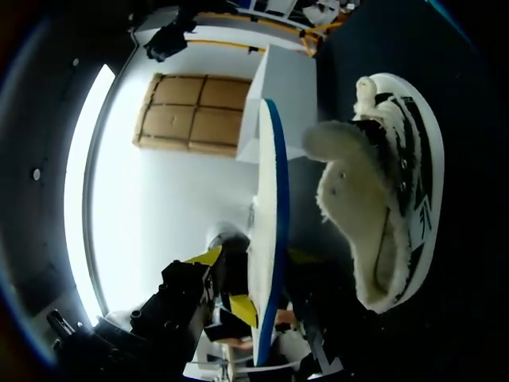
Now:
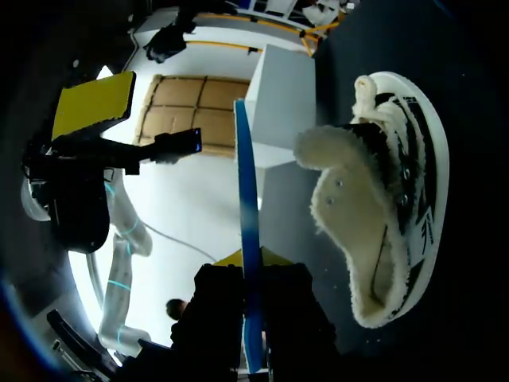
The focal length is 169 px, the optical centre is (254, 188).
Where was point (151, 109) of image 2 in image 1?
[151, 107]
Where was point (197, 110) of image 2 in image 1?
[198, 108]
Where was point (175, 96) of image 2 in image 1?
[175, 95]
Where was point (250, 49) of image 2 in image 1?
[250, 49]
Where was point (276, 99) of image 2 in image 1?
[279, 97]
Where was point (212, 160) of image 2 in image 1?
[213, 159]
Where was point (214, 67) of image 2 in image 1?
[214, 66]
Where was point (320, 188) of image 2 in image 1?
[325, 179]
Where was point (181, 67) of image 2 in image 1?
[182, 66]
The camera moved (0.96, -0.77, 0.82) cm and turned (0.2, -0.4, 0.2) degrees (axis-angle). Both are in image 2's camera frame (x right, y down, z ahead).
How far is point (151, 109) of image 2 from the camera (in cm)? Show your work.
Same point in image 1: (151, 107)
Lens distortion: too large to triangulate
Depth by eye ≈ 128.6 cm
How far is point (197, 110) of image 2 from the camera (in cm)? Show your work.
Same point in image 1: (198, 108)
Lens distortion: too large to triangulate
Depth by eye ≈ 136.2 cm
